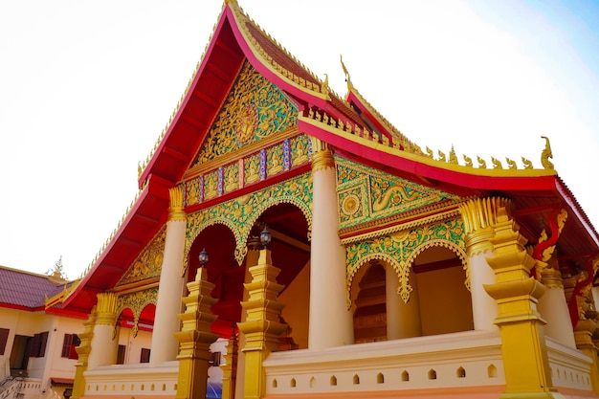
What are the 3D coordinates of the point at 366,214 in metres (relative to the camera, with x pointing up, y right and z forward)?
(-0.20, 0.87, 6.75)

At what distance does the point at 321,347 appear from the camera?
636cm

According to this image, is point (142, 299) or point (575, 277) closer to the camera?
point (575, 277)

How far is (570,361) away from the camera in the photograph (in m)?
5.52

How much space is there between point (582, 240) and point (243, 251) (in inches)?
188

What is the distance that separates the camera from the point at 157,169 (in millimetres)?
9695

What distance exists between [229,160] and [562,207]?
551 centimetres

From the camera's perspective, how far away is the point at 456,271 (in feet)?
31.2

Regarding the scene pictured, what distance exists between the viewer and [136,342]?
1942 cm

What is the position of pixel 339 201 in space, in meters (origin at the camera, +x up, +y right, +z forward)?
(-0.03, 0.55, 7.16)

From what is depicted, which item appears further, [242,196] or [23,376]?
[23,376]

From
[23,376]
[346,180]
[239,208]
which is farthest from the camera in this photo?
[23,376]

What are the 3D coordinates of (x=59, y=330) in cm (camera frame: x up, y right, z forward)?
(-445, -814, 1753)

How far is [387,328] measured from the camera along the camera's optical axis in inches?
346

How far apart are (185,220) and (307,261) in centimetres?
320

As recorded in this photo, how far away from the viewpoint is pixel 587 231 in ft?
20.6

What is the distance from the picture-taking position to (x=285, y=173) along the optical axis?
7961mm

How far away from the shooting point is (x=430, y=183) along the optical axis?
6.16 meters

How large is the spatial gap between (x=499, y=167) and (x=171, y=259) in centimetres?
590

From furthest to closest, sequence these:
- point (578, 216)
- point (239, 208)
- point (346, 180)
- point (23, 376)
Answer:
point (23, 376)
point (239, 208)
point (346, 180)
point (578, 216)

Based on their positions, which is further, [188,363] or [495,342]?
[188,363]

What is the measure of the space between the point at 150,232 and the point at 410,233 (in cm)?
572

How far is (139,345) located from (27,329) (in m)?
3.87
